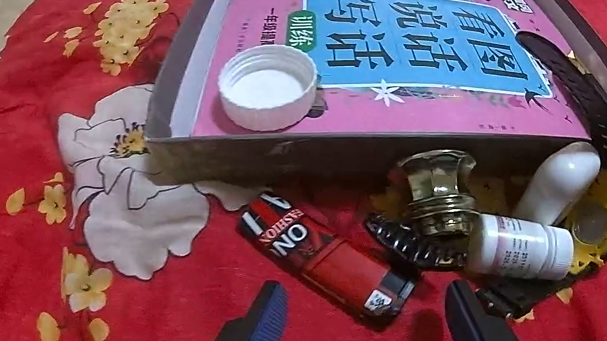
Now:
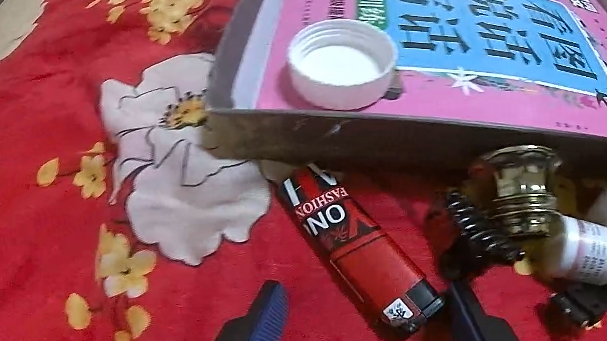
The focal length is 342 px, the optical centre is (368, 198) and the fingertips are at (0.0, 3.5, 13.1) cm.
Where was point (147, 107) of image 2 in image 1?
[99, 138]
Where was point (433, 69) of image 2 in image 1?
[356, 84]
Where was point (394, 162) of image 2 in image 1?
[321, 176]
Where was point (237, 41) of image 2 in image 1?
[174, 72]
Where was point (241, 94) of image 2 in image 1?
[178, 122]
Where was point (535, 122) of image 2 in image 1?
[457, 126]
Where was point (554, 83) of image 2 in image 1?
[480, 87]
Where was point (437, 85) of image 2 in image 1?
[360, 99]
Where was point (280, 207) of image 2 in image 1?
[215, 222]
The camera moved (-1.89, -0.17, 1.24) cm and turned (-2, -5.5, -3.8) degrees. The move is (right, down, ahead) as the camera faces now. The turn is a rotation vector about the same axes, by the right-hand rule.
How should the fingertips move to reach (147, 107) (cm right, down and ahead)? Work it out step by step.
In image 1: (99, 138)
Lens distortion: too large to triangulate
Estimated depth ≈ 14.0 cm
Right of the camera ≈ -11.0 cm
Down from the camera ≈ -4.5 cm
Offset = (right, down, depth) − fingertips = (-11.0, -4.5, 14.0) − (0.0, 3.5, 13.1) = (-11.0, -8.0, 0.9) cm
Would closing now pinch that exact spot? no
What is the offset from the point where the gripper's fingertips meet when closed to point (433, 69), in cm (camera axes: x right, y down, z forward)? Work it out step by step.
In image 1: (356, 84)
Lens distortion: too large to triangulate
Estimated depth ≈ 17.0 cm
Right of the camera ≈ 3.4 cm
Down from the camera ≈ -6.9 cm
Offset = (right, down, depth) − fingertips = (3.4, -6.9, 17.0) − (0.0, 3.5, 13.1) = (3.4, -10.4, 3.9) cm
Would closing now pinch that exact spot? no
